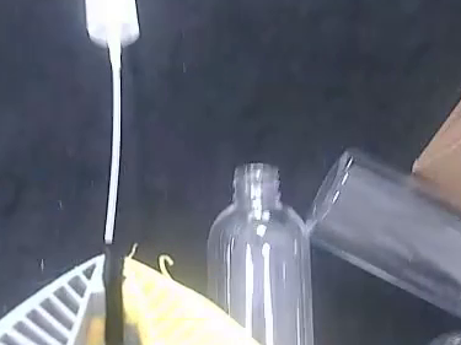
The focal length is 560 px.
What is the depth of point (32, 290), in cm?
25.2
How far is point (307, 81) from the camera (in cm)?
26.7
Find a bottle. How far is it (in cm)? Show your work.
Location: (260, 246)
Endpoints: (208, 275), (309, 271)
Apparent size = sqrt((309 - 208)**2 + (275 - 271)**2) = 101 px
True size ~ 4.2 cm
Distance = focal length * true size / apparent size = 560 * 4.2 / 101 = 23.3 cm
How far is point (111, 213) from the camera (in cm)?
25.5
